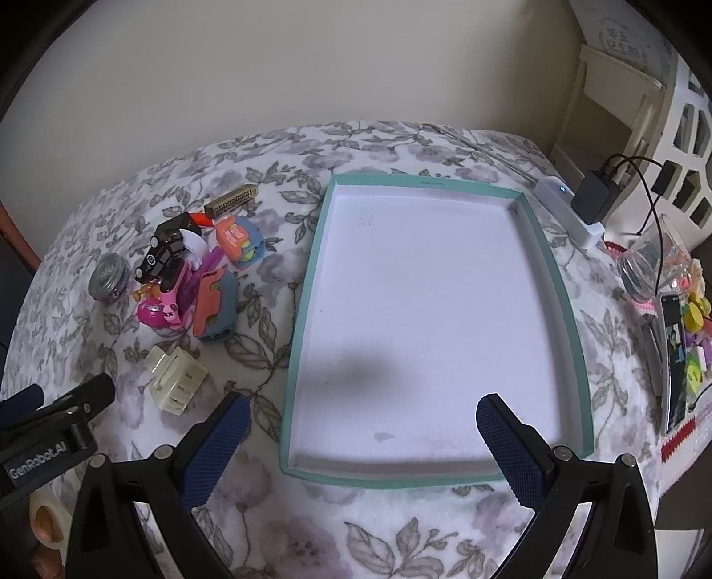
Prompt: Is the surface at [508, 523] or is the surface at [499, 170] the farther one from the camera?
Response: That's the surface at [499, 170].

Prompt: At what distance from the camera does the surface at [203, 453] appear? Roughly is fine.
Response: The surface at [203, 453] sits about 66 millimetres away.

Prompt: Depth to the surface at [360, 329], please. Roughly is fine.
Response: Its depth is about 222 millimetres.

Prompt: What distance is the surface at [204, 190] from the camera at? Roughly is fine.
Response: 344 millimetres, roughly.

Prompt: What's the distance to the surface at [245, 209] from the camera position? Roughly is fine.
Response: Close to 310 millimetres.

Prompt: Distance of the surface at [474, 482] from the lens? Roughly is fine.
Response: 146 millimetres, roughly.

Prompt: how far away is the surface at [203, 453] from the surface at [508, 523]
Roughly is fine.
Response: Looks like 212 millimetres.

